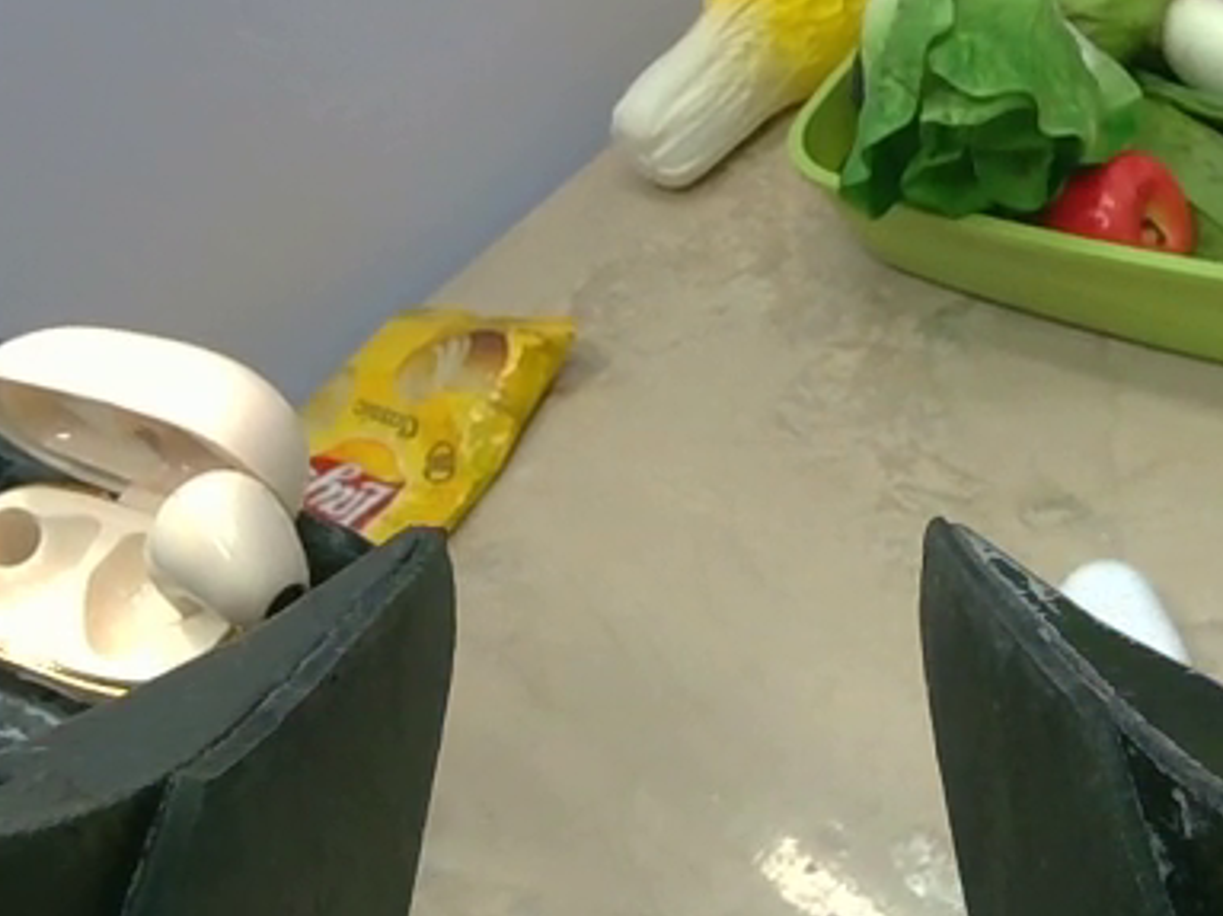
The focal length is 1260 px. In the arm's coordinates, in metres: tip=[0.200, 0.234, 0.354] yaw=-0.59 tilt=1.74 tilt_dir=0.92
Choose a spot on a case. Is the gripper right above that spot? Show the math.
Case: at (78, 572)
Going straight down, the gripper lands: below the picture
Offset right in the picture ≈ -0.071 m
Offset up in the picture ≈ 0.000 m
Picture right, in the arm's axes = (cos(yaw), sin(yaw)) = (cos(-0.59), sin(-0.59)) = (0.831, -0.556)
Picture up, in the arm's axes = (-sin(yaw), cos(yaw)) = (0.556, 0.831)
Move = offset right × picture right + offset up × picture up = -0.071 × (0.831, -0.556) + 0.000 × (0.556, 0.831) = (-0.059, 0.039) m
New position = tip + move = (0.200, 0.234) + (-0.059, 0.039) = (0.141, 0.273) m
Distance to move = √((-0.059)² + 0.039²) = 0.071 m
Lined up (within 0.02 m)? 0.071 ≥ 0.02, so no
